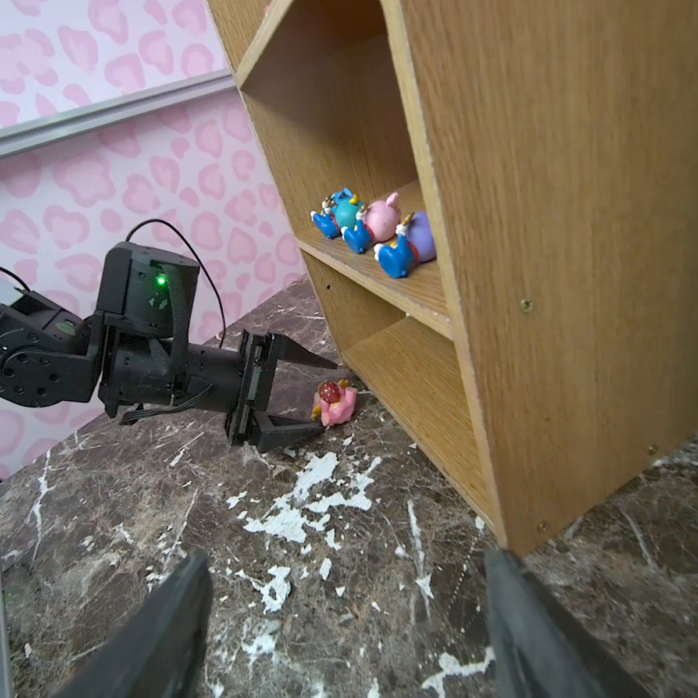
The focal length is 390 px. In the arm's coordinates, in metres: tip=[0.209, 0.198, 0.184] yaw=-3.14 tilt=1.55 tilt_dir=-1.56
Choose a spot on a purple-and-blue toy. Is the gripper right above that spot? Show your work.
Purple-and-blue toy: pixel (410, 248)
Spot straight below the gripper: below the picture
Gap right in the picture ~ 0.044 m
Gap up in the picture ~ 0.175 m
Picture right, in the arm's axes = (cos(yaw), sin(yaw)) = (cos(-3.14), sin(-3.14)) = (-1.000, -0.002)
Picture up, in the arm's axes = (-sin(yaw), cos(yaw)) = (0.002, -1.000)
Move = gap right * picture right + gap up * picture up = 0.044 * (-1.000, -0.002) + 0.175 * (0.002, -1.000) = (-0.044, -0.175) m
Target = tip + move = (0.209, 0.198) + (-0.044, -0.175) = (0.165, 0.023) m
Length of the move = sqrt((-0.044)**2 + (-0.175)**2) = 0.180 m
Lined up (within 0.02 m)? 0.180 >= 0.02, so no
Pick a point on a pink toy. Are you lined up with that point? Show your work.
Pink toy: pixel (379, 219)
Spot straight below the gripper: below the picture
Gap right in the picture ~ 0.031 m
Gap up in the picture ~ 0.249 m
Picture right, in the arm's axes = (cos(yaw), sin(yaw)) = (cos(-3.14), sin(-3.14)) = (-1.000, -0.002)
Picture up, in the arm's axes = (-sin(yaw), cos(yaw)) = (0.002, -1.000)
Move = gap right * picture right + gap up * picture up = 0.031 * (-1.000, -0.002) + 0.249 * (0.002, -1.000) = (-0.031, -0.249) m
Target = tip + move = (0.209, 0.198) + (-0.031, -0.249) = (0.178, -0.051) m
Length of the move = sqrt((-0.031)**2 + (-0.249)**2) = 0.251 m
Lined up (within 0.02 m)? 0.251 >= 0.02, so no
